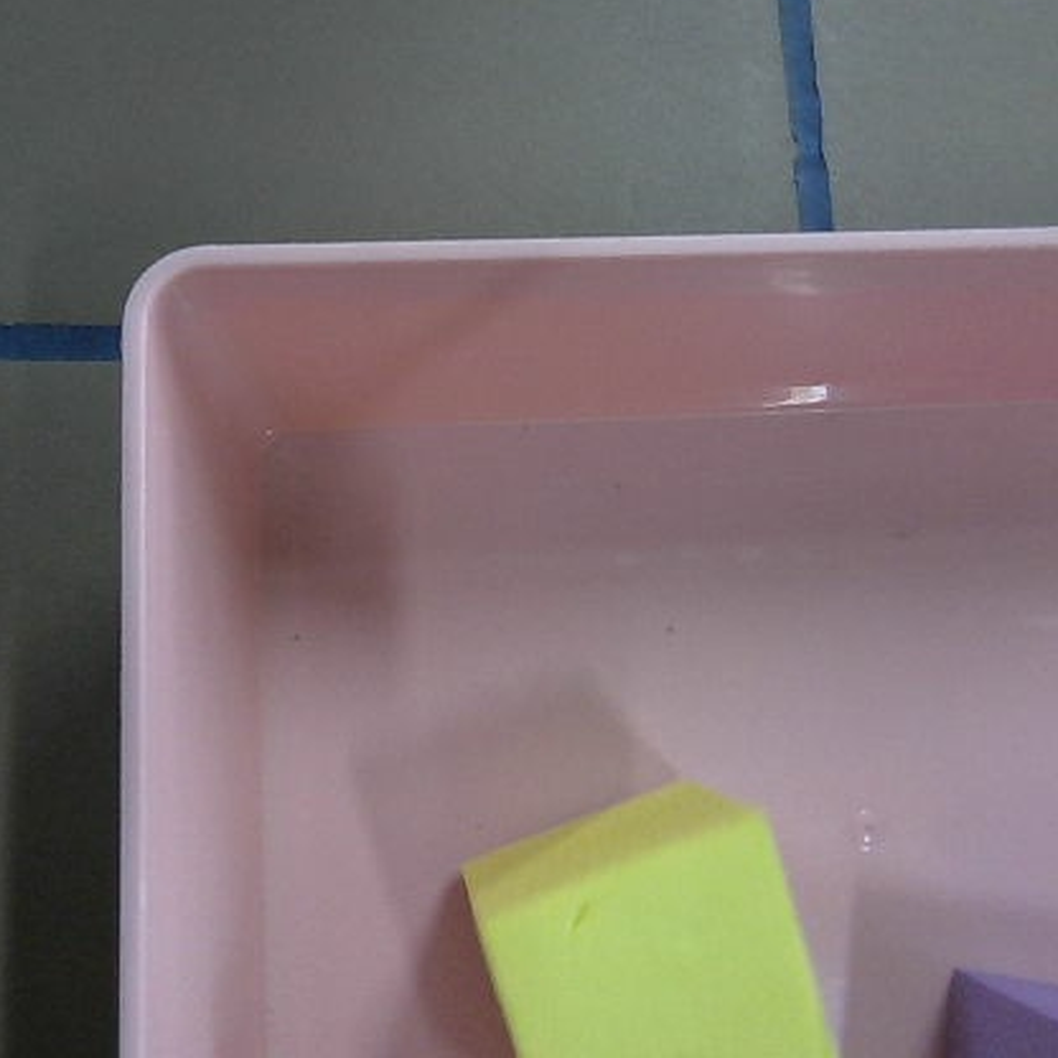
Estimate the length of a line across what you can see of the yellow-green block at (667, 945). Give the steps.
Real size ≈ 6.3 cm
Edges: (497, 998), (794, 907)
Size in pixels = sqrt((794 - 497)^2 + (998 - 907)^2) = 311 px
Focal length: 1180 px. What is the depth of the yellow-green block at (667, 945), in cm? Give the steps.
Distance = focal length * real size / size in pixels = 1180 * 6.3 / 311 = 23.9 cm
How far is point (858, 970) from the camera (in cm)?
29.7
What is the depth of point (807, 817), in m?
0.304
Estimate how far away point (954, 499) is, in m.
0.325
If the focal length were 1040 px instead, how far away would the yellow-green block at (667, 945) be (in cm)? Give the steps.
Distance = focal length * real size / size in pixels = 1040 * 6.3 / 311 = 21.1 cm
